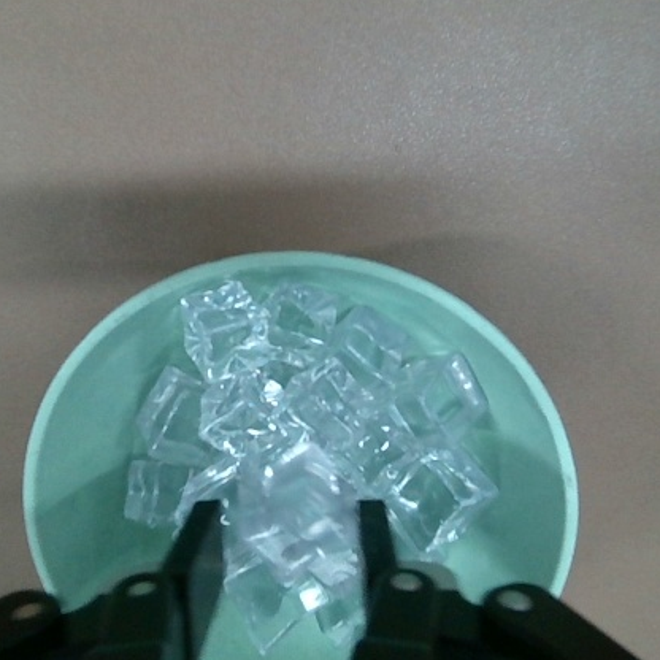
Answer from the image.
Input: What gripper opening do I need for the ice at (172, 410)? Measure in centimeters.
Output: 1.8 centimeters
